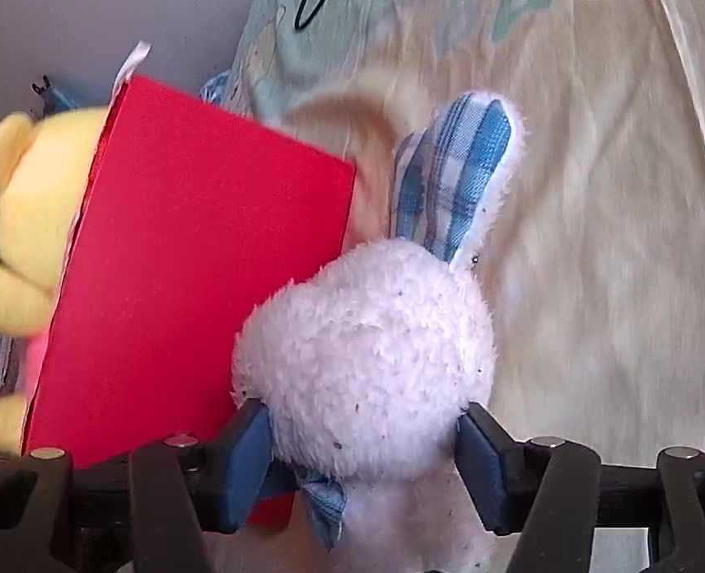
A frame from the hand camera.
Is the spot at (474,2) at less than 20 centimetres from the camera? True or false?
False.

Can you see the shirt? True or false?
False.

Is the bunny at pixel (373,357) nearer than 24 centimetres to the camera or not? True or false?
True.

